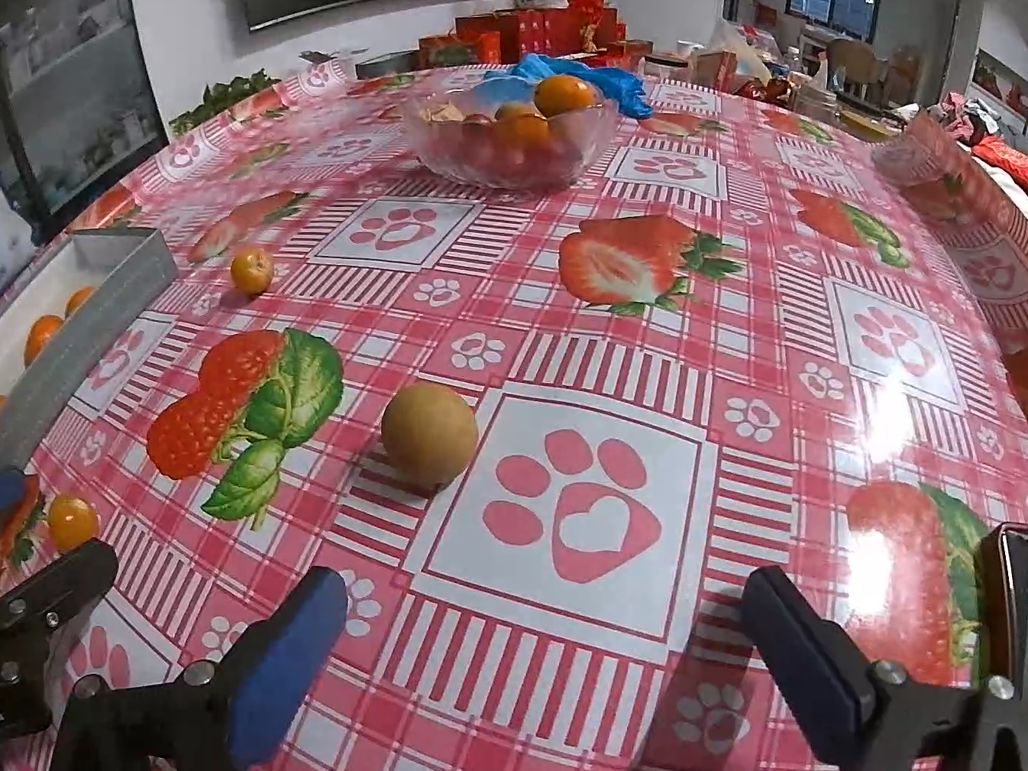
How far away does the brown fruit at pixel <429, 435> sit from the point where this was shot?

about 11.7 centimetres

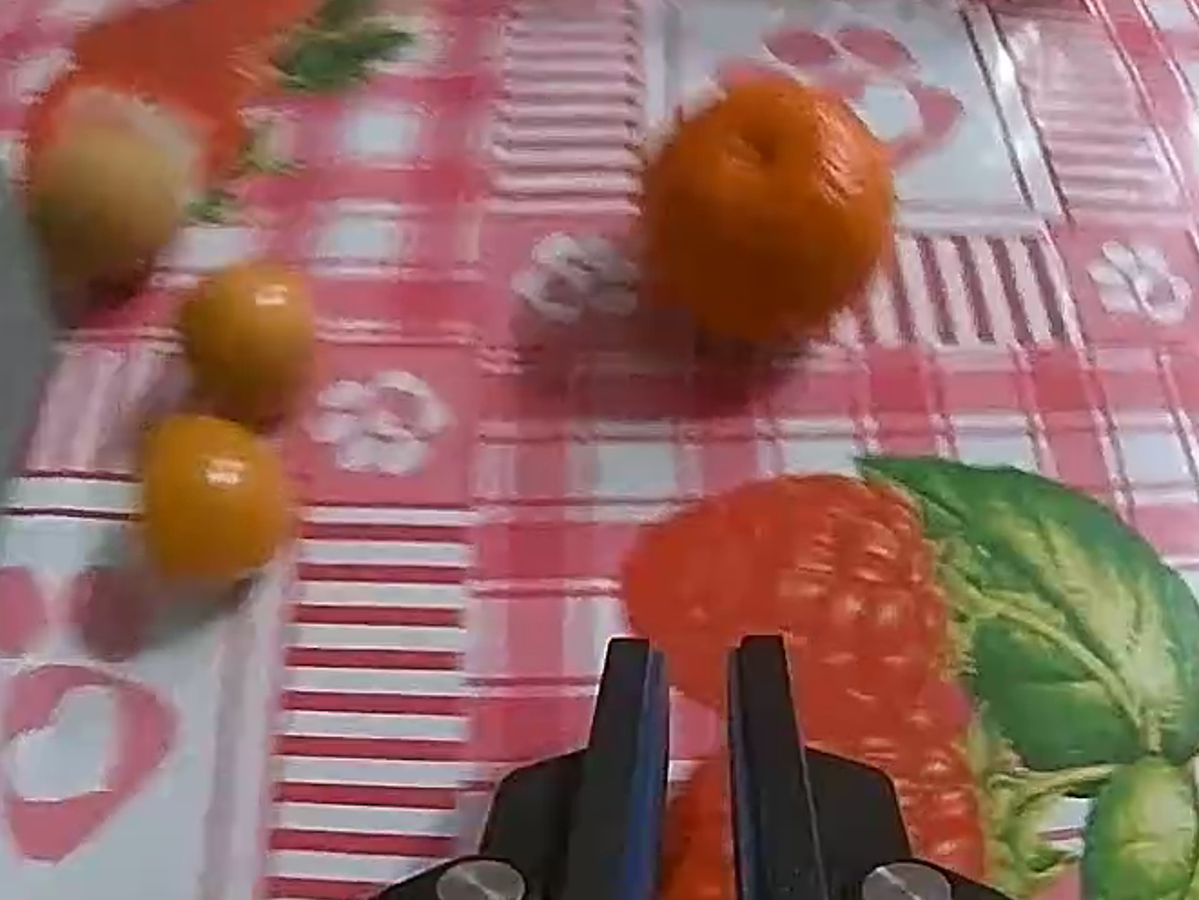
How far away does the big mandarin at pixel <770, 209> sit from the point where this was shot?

about 15.8 centimetres

